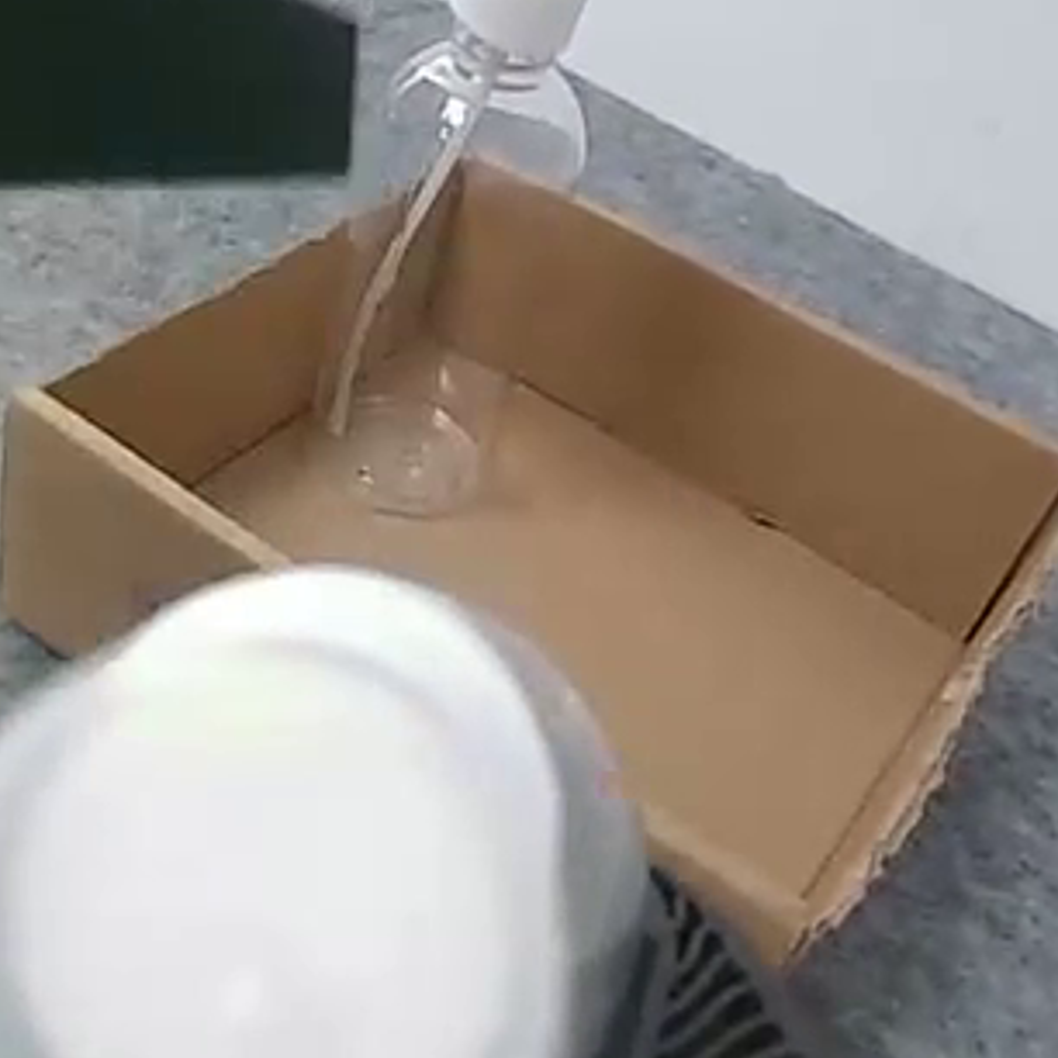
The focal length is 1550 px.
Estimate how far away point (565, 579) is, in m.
0.341
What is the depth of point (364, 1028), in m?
0.077
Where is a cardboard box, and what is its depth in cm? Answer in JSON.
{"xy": [776, 544], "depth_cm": 36.5}
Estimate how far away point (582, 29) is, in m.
0.505
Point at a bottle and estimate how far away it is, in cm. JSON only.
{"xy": [409, 406], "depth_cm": 36.0}
